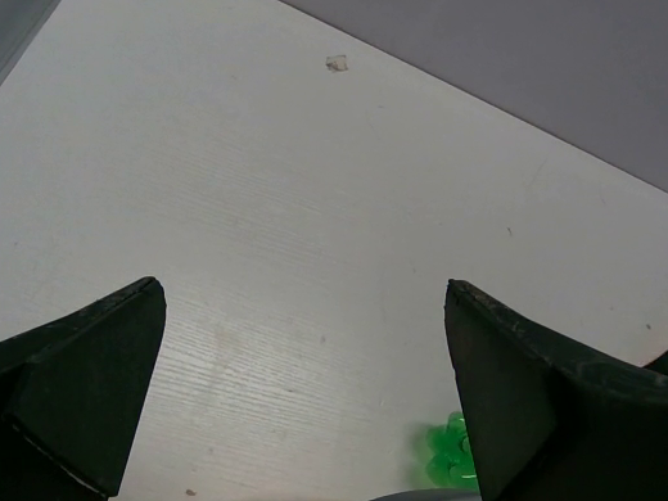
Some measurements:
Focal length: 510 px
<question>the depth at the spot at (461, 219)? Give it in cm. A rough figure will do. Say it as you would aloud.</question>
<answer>Fifty-four centimetres</answer>
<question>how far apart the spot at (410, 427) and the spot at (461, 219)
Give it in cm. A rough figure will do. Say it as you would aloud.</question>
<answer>Twenty-three centimetres</answer>
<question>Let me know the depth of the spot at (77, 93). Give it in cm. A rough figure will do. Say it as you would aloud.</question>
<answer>Forty-three centimetres</answer>
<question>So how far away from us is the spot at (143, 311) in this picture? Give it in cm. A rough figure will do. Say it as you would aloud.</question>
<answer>Thirteen centimetres</answer>
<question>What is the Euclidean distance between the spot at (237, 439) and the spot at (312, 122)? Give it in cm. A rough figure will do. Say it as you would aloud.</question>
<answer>Thirty-one centimetres</answer>
